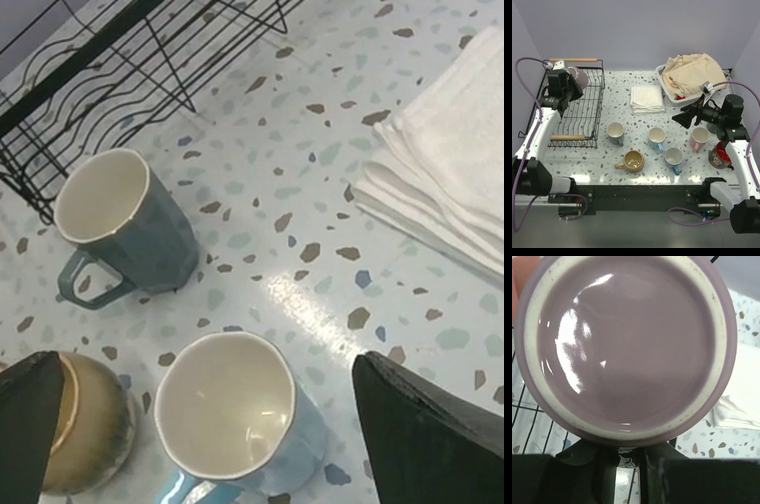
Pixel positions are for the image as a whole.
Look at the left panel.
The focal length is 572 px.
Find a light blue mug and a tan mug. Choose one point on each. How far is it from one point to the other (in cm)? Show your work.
Light blue mug: pixel (235, 412), depth ≈ 37.4 cm
Tan mug: pixel (83, 426), depth ≈ 37.4 cm
Difference across the image ≈ 10.0 cm
Depth difference = 37.4 − 37.4 = 0.0 cm
Straight-line distance = √(difference across the image² + depth difference²) = √(10.0² + 0.0²) = 10.0 cm
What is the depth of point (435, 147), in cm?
42.1
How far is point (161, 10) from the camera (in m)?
0.686
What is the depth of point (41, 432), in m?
0.131
